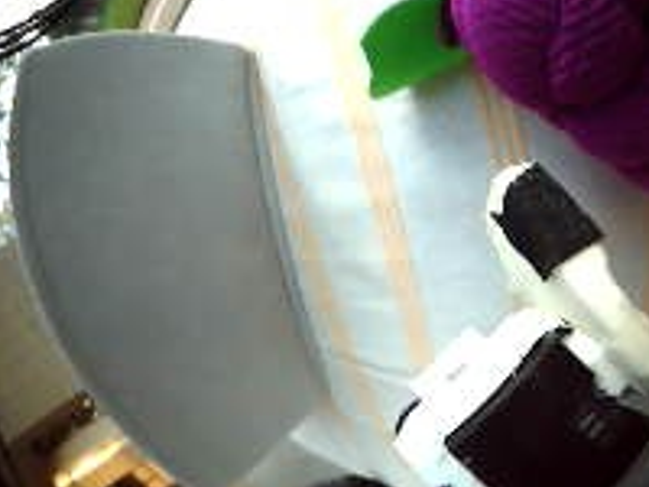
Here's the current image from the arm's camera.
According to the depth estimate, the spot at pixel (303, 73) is 0.128 m from the camera.
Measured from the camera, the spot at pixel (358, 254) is 0.147 m away.
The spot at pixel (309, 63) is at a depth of 0.122 m.
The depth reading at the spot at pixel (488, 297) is 0.101 m.
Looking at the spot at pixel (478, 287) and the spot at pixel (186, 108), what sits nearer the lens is the spot at pixel (478, 287).
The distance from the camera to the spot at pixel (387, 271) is 0.137 m.
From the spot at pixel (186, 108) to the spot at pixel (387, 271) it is 0.150 m.
